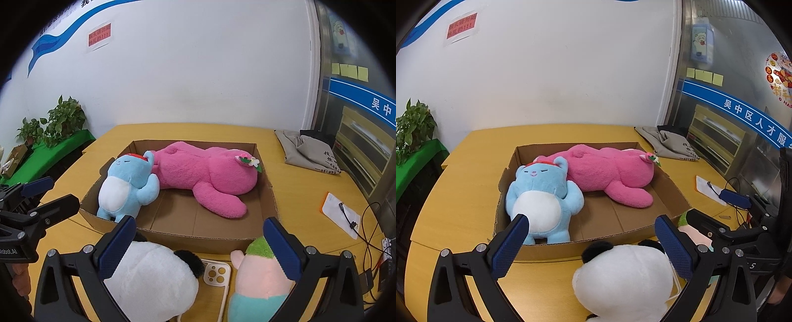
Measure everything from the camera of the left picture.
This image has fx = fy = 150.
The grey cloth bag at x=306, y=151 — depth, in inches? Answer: About 20.7 inches.
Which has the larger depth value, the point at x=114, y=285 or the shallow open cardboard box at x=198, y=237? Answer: The shallow open cardboard box at x=198, y=237.
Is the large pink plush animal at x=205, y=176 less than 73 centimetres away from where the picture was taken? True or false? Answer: True.
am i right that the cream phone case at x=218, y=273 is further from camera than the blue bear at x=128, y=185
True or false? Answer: False.
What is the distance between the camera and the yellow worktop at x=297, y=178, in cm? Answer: About 47.2 centimetres.
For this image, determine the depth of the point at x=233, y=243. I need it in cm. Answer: About 23.7 centimetres.
